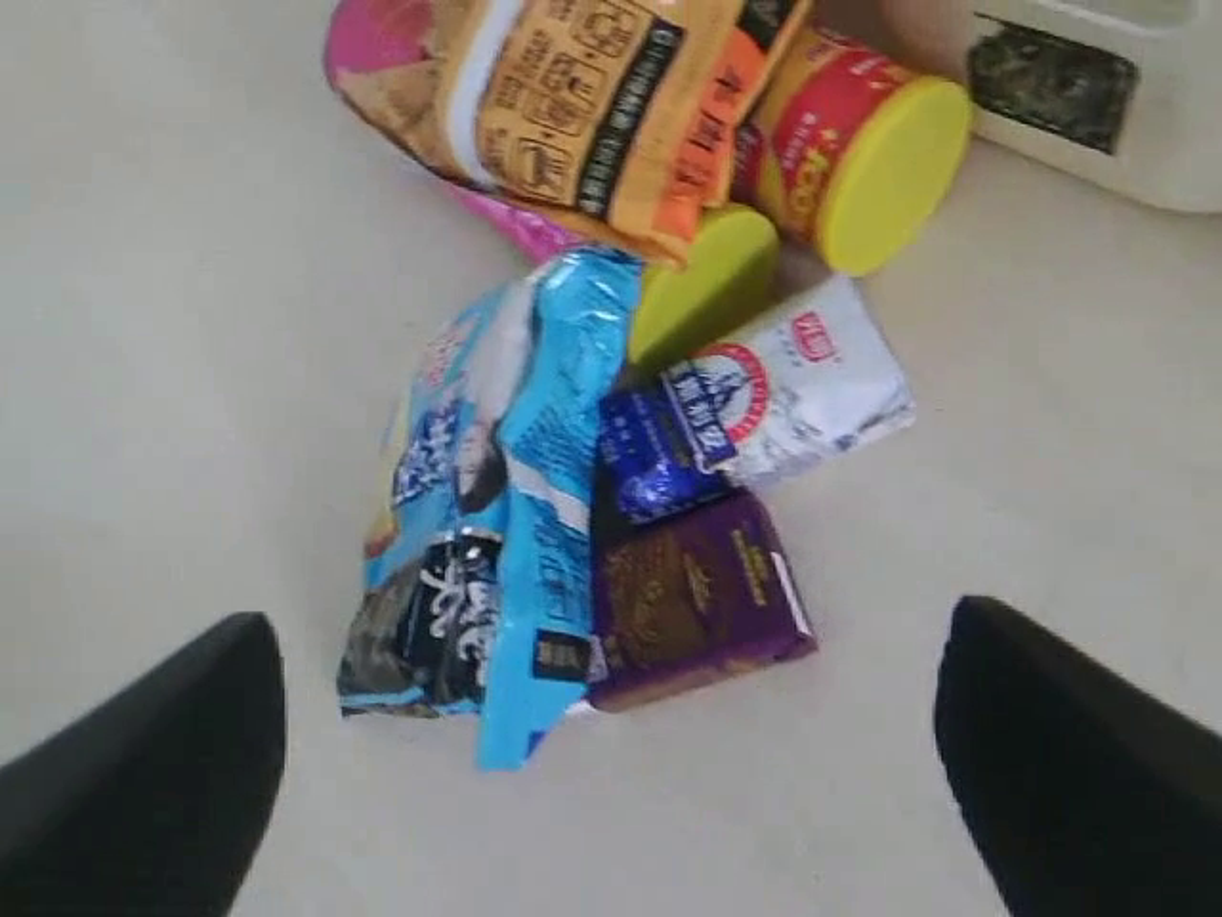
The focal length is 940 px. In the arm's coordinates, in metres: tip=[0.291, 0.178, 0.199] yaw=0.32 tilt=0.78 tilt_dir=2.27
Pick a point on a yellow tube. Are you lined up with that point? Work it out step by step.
Yellow tube: pixel (841, 165)
Spot straight below the gripper: (816, 737)
Error right in the picture ≈ 0.026 m
Error up in the picture ≈ 0.168 m
Picture right, in the arm's axes = (cos(yaw), sin(yaw)) = (cos(0.32), sin(0.32)) = (0.949, 0.315)
Picture up, in the arm's axes = (-sin(yaw), cos(yaw)) = (-0.315, 0.949)
Move = error right × picture right + error up × picture up = 0.026 × (0.949, 0.315) + 0.168 × (-0.315, 0.949) = (-0.028, 0.168) m
Goal = tip + move = (0.291, 0.178) + (-0.028, 0.168) = (0.263, 0.346) m
Length of the move = √((-0.028)² + 0.168²) = 0.170 m
Lined up (within 0.02 m)? 0.170 ≥ 0.02, so no
